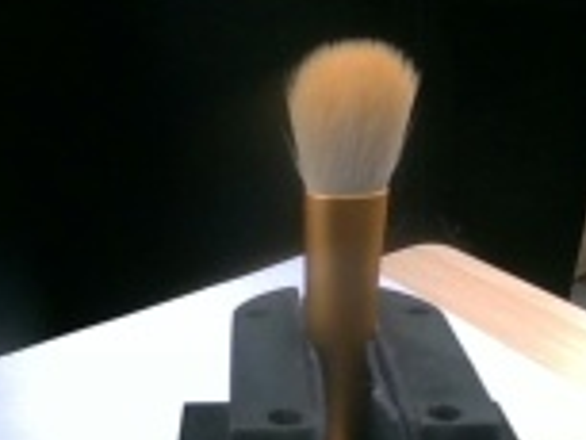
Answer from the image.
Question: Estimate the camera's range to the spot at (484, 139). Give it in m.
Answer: It's about 1.42 m away.

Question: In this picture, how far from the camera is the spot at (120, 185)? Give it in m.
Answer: That's 1.35 m.

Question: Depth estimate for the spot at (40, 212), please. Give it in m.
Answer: I'd estimate 1.28 m.

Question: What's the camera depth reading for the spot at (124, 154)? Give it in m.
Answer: Its depth is about 1.34 m.

